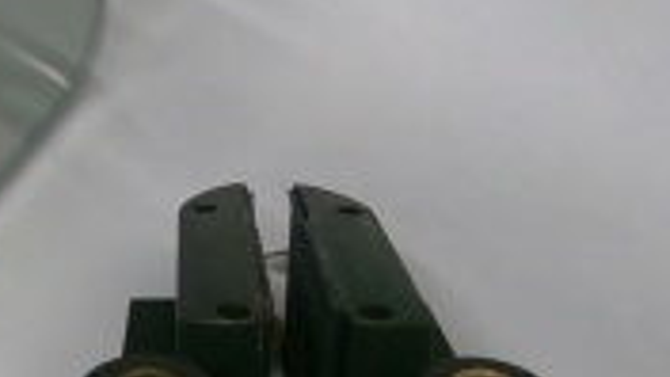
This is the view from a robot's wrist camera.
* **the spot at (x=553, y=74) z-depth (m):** 0.135
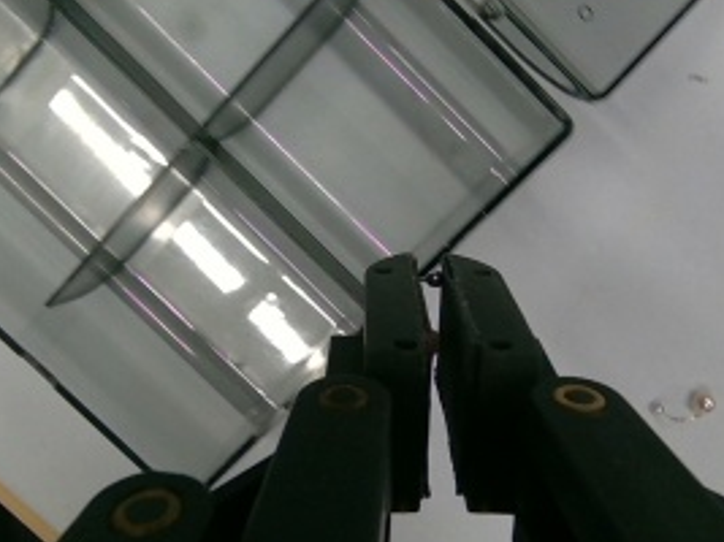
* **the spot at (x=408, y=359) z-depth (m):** 0.076
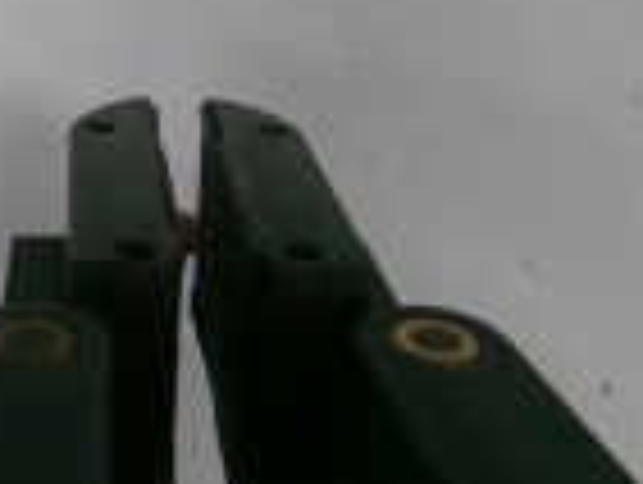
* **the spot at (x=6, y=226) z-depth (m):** 0.131
